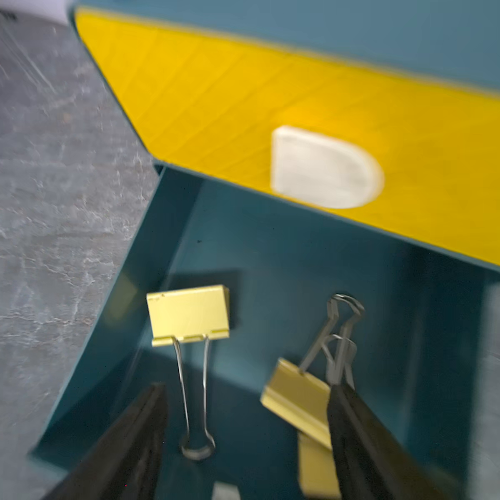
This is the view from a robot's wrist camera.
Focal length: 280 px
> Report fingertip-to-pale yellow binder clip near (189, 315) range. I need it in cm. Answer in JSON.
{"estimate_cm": 9.5}
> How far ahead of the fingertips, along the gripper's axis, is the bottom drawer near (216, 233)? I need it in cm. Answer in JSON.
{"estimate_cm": 13.3}
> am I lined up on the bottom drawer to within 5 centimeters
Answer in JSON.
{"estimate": true}
